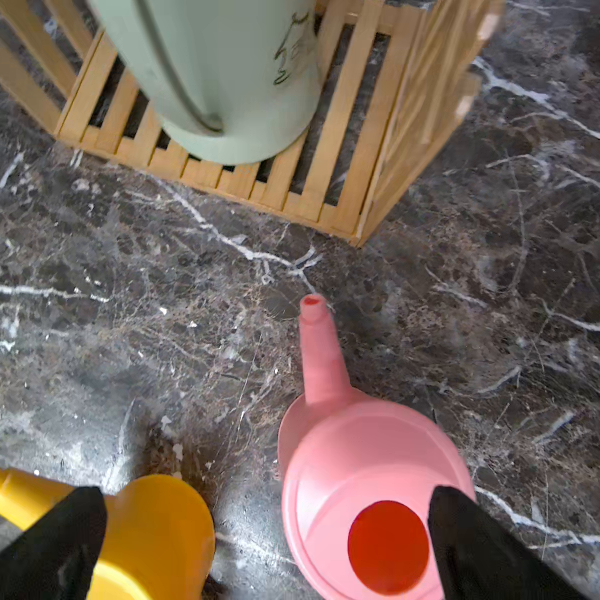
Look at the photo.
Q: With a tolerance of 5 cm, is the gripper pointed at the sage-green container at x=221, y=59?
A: no
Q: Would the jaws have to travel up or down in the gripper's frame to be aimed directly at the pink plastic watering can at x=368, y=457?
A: Shift down.
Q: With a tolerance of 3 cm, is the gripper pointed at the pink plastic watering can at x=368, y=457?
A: no
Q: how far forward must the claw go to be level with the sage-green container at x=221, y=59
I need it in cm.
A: It's 17.2 cm.
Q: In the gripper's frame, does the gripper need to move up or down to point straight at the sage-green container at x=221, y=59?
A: Move the gripper up.
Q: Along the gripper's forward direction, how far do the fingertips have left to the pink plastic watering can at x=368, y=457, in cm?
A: About 5.6 cm along the axis.
